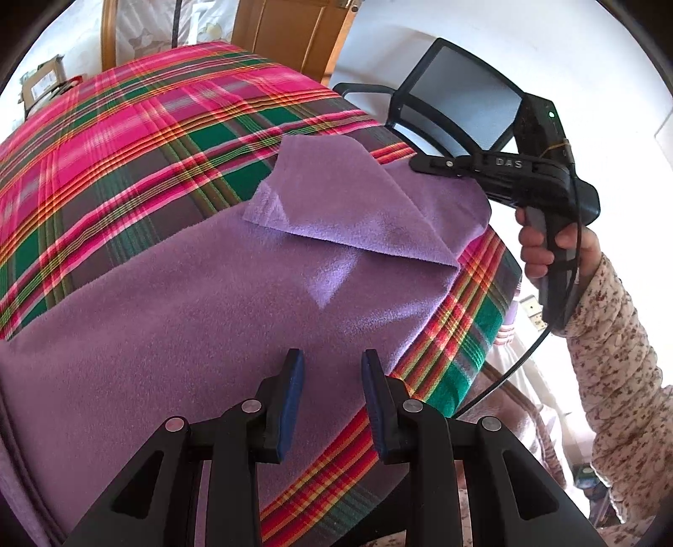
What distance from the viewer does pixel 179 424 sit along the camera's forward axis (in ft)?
0.205

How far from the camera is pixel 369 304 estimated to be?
14.8 centimetres

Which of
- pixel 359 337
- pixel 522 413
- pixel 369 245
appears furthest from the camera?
pixel 522 413

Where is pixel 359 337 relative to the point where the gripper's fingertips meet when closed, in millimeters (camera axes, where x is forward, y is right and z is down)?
(7, 13, -9)

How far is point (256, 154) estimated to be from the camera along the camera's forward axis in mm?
187

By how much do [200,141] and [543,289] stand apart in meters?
0.334

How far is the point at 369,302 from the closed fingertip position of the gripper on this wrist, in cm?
3.9

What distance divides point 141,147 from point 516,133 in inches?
14.30

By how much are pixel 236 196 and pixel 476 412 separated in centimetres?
45.0

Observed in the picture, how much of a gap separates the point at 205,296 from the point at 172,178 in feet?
0.366

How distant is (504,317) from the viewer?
201 millimetres

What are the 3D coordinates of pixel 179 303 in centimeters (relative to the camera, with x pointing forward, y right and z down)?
(11.1, -7.7, 0.7)

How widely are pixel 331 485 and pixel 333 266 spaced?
12.4 centimetres

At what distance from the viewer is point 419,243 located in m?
0.168

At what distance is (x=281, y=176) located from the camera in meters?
0.166

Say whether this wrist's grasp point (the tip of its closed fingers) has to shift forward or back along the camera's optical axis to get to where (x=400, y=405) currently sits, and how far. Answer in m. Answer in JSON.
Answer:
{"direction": "back", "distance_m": 0.052}

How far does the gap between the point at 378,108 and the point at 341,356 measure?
1165 millimetres

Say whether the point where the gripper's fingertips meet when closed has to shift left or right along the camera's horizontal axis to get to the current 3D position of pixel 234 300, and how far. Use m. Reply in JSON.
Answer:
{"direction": "left", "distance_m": 0.050}

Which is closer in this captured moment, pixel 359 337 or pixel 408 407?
pixel 408 407

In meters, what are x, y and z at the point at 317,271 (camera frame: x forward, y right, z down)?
(0.145, -0.010, -0.010)

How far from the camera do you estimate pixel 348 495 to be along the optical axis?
0.352 feet

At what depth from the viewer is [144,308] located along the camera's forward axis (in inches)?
4.06

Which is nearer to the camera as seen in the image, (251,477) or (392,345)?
(251,477)

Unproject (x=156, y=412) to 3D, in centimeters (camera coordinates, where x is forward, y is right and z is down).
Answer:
(8.6, -8.0, 5.5)

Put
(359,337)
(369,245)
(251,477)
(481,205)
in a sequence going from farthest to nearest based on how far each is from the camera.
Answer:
(481,205)
(369,245)
(359,337)
(251,477)

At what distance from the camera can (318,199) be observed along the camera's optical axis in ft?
0.520

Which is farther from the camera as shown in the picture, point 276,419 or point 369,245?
point 369,245
